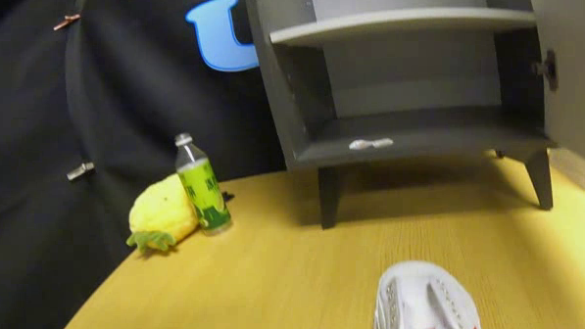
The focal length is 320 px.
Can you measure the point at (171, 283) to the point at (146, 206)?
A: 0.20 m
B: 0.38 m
A
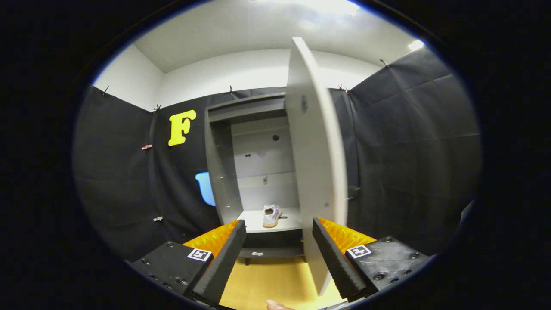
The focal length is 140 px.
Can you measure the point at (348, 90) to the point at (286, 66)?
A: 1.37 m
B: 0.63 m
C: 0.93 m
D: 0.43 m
B
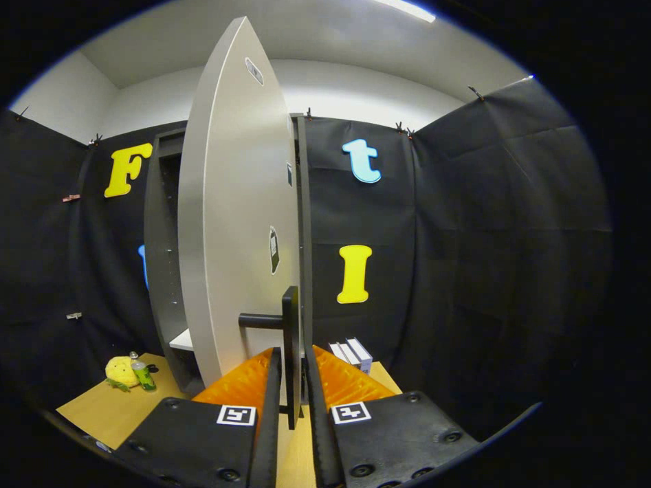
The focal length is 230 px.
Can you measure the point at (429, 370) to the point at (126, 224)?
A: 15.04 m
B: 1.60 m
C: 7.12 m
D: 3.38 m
B
